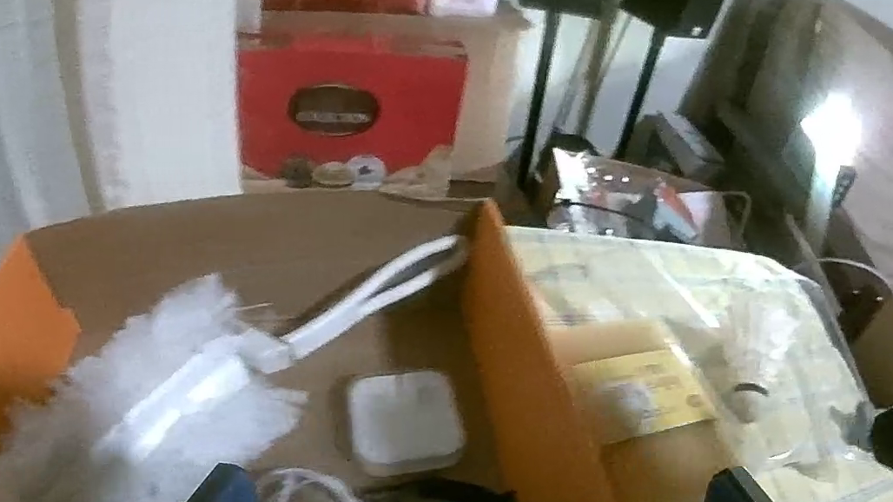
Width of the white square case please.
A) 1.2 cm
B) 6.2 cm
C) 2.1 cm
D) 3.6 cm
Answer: B
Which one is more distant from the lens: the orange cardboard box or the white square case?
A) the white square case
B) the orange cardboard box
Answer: A
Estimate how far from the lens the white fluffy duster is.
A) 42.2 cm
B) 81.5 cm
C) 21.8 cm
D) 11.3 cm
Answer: C
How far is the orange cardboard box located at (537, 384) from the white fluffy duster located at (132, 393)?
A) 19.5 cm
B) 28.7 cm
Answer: A
